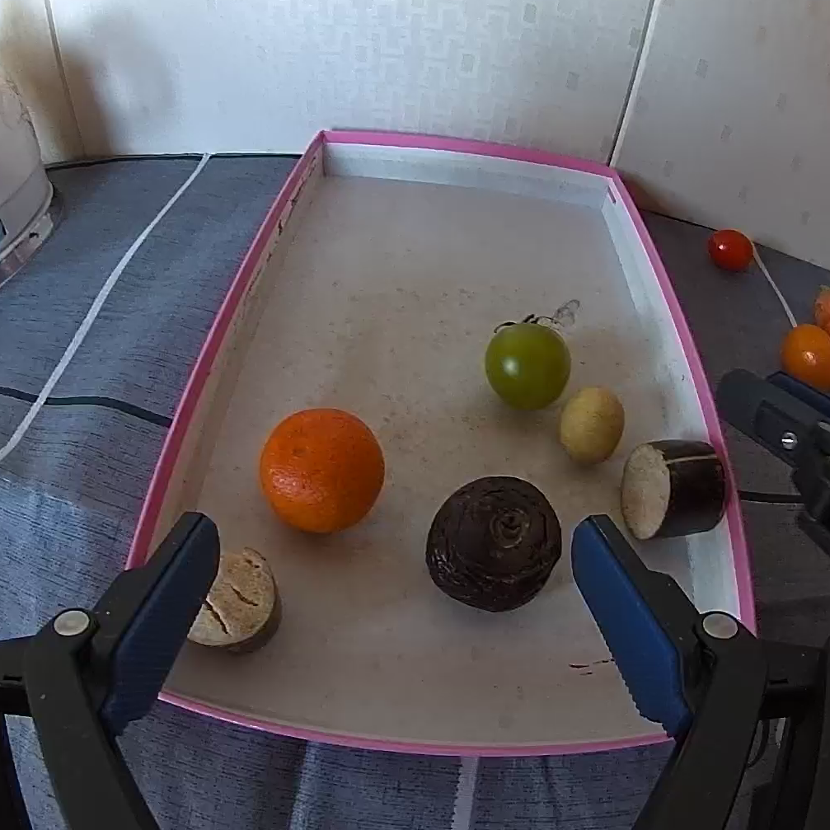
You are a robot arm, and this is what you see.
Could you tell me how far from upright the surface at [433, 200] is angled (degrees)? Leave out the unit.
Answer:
89
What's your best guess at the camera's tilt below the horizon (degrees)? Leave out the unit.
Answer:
56
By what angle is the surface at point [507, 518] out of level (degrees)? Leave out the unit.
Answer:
2
